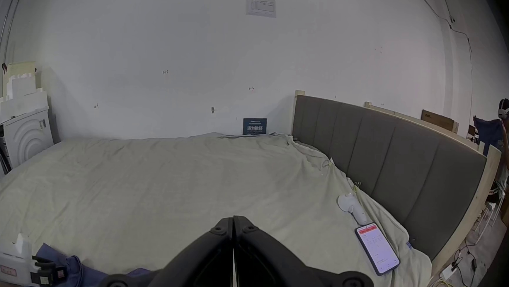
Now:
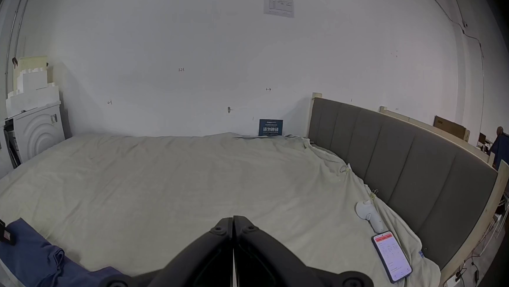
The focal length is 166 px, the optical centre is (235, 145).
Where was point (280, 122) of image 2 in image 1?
[264, 120]
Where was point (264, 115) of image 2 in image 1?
[248, 114]
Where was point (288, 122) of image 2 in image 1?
[272, 121]
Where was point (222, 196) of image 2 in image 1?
[203, 193]
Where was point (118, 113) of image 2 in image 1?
[104, 117]
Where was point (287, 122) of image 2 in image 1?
[270, 120]
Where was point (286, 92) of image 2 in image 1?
[268, 91]
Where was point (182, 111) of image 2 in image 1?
[167, 113]
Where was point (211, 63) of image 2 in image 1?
[194, 65]
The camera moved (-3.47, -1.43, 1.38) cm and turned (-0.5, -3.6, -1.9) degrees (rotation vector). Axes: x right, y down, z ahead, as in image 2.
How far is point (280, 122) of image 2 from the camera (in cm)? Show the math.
In image 1: (264, 120)
Lens distortion: small
Without the rotation = (264, 120) rotated by (0.5, 3.6, 1.9) degrees = (276, 119)
Parallax in x = 276 − 280 = -4 px, too small to triangulate
Depth ≈ 120.2 cm
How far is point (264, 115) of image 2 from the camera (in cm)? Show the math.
In image 1: (248, 114)
Lens distortion: small
Without the rotation = (248, 114) rotated by (0.5, 3.6, 1.9) degrees = (260, 113)
Parallax in x = 260 − 264 = -4 px, too small to triangulate
Depth ≈ 118.0 cm
